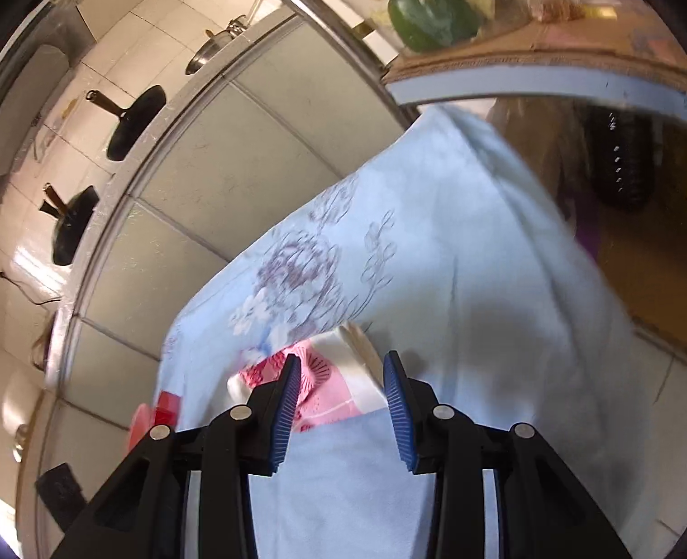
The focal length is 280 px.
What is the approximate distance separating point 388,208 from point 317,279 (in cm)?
7.6

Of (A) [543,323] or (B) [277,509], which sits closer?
(A) [543,323]

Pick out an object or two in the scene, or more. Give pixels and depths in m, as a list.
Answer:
- crushed pink-and-white paper cup [326, 388]: 0.125 m

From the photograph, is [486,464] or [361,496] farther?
[361,496]

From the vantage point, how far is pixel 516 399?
0.269ft

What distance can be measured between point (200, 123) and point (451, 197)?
687 millimetres

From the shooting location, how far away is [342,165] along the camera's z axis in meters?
0.804

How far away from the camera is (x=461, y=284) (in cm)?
12.5

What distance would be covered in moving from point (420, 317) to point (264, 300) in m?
0.161

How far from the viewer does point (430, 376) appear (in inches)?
4.60

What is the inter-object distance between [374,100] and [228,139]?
47.8 centimetres

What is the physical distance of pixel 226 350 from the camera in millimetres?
260

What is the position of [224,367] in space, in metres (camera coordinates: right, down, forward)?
(-0.117, 0.086, 0.248)

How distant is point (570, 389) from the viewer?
0.216ft

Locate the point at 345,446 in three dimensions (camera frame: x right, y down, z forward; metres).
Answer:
(0.001, 0.086, 0.126)

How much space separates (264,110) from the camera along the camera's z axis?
0.628 meters

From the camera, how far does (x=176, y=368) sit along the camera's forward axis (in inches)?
13.23

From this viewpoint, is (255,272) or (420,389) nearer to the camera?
(420,389)
